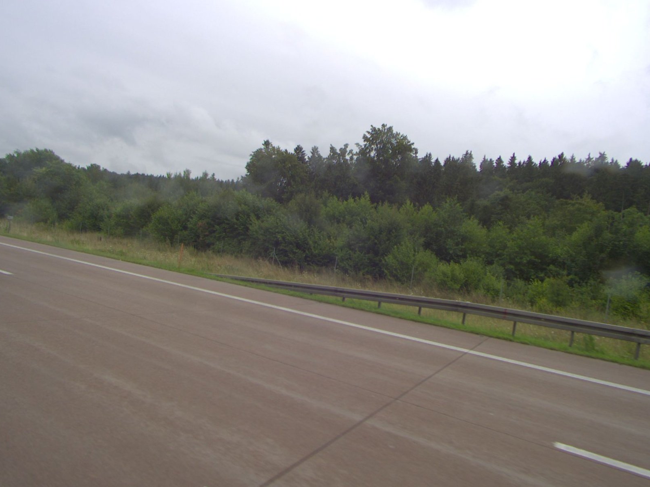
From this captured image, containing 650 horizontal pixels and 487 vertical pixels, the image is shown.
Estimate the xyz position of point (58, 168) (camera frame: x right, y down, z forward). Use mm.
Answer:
(-43723, -11899, 66105)

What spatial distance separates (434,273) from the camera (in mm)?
29138

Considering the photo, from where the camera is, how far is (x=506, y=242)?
32.1 m

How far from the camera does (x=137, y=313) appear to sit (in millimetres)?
7457

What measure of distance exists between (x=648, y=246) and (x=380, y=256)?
61.0 ft

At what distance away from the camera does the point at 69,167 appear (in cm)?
6844

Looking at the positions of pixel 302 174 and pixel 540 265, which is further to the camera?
pixel 302 174

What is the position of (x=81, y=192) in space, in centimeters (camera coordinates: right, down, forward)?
(-3650, -741, 6023)

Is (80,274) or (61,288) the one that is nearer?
(61,288)

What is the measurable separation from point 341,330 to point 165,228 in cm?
3308

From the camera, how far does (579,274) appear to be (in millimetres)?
28127

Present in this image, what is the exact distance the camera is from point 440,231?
1326 inches

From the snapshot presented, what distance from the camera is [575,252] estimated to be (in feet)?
97.0

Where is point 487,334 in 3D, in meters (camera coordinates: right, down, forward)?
(4.29, 2.32, 10.54)

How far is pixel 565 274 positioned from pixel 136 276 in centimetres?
2780

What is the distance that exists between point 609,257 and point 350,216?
66.0ft

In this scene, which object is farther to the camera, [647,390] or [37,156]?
[37,156]

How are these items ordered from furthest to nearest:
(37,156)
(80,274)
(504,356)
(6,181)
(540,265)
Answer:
(37,156) > (6,181) > (540,265) > (80,274) > (504,356)

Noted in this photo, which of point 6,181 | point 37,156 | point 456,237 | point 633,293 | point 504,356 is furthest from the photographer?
point 37,156

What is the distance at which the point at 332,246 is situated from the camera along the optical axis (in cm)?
3191

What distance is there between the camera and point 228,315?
27.7 ft

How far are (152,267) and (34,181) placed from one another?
6314 cm

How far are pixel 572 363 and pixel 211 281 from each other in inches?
459
